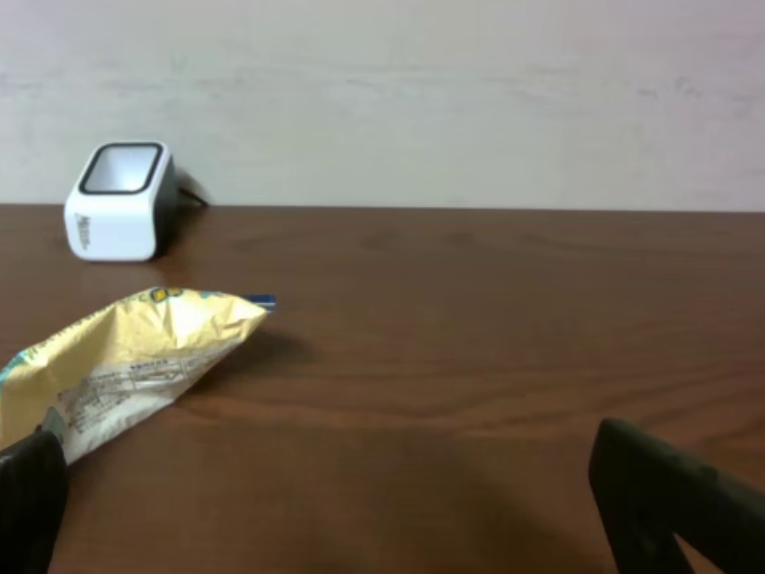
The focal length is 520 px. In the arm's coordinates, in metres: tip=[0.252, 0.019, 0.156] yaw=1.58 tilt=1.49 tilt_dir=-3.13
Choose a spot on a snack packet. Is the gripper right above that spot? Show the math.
Snack packet: pixel (83, 385)
Spot straight below the gripper: below the image
Error right in the image ≈ -0.132 m
Error up in the image ≈ 0.151 m
Image right, in the arm's axes = (cos(yaw), sin(yaw)) = (cos(1.58), sin(1.58)) = (-0.009, 1.000)
Image up, in the arm's axes = (-sin(yaw), cos(yaw)) = (-1.000, -0.009)
Move = error right × image right + error up × image up = -0.132 × (-0.009, 1.000) + 0.151 × (-1.000, -0.009) = (-0.150, -0.133) m
New position = tip + move = (0.252, 0.019) + (-0.150, -0.133) = (0.102, -0.114) m
Length of the move = √((-0.150)² + (-0.133)²) = 0.200 m
Lined up (within 0.02 m)? 0.200 ≥ 0.02, so no
